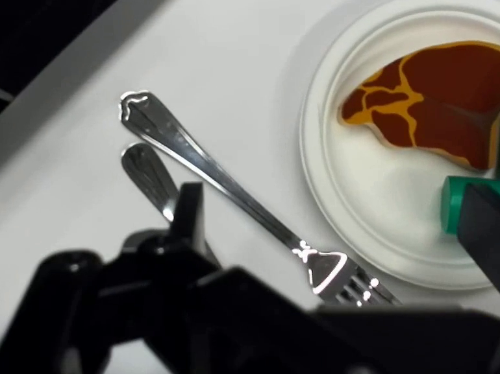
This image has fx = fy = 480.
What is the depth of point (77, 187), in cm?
24.9
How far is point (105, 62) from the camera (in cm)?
25.4
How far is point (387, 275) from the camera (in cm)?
24.8
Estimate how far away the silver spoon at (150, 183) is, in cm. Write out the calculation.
True size ≈ 1.7 cm
Opposite edges: (140, 191), (167, 172)
Size in pixels = √((167 − 140)² + (191 − 172)²) = 33 px
Distance = focal length × true size / size in pixels = 480 × 1.7 / 33 = 24.7 cm
